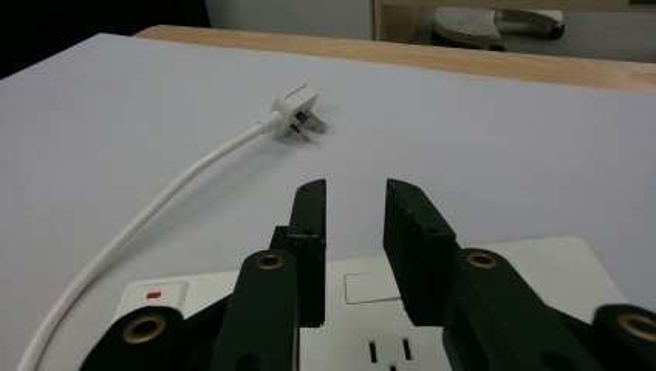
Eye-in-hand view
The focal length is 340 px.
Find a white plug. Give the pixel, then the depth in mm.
<299, 110>, 247 mm
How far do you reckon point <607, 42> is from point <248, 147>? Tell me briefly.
The distance is about 1862 mm.
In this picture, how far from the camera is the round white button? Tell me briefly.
I can't answer that: there isn't a round white button in the photo.
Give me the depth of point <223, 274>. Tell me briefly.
I'd estimate 157 mm.
